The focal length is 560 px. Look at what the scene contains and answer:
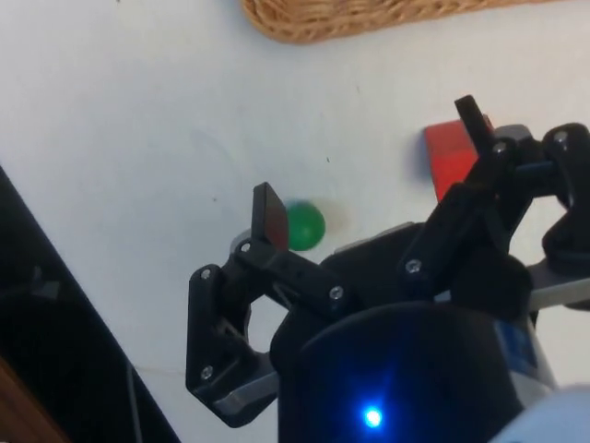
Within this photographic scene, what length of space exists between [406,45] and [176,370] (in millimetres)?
464

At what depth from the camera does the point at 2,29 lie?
42.9 centimetres

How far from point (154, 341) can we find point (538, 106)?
46.7 centimetres

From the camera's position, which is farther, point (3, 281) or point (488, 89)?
point (3, 281)

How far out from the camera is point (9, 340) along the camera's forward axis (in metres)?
1.43

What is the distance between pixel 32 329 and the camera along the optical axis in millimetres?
1414

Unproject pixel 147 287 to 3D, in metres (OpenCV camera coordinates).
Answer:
(-0.158, 0.059, 0.596)

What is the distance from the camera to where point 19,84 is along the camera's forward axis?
0.46 meters

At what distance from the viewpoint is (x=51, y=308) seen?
139.7 centimetres

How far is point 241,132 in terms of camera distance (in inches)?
18.60

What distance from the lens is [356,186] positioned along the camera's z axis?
1.645ft

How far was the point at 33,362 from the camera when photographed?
1.41 meters

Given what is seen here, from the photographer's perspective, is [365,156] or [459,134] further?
[365,156]

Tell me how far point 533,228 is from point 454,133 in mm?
145

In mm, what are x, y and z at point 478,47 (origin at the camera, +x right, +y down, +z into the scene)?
(135, -136, 418)

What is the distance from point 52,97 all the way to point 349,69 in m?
0.24

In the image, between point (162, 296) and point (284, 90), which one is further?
point (162, 296)

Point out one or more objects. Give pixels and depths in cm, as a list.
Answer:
- wicker basket [369,17]: 35.0 cm
- red cube [450,158]: 42.1 cm
- green ball [306,225]: 48.5 cm
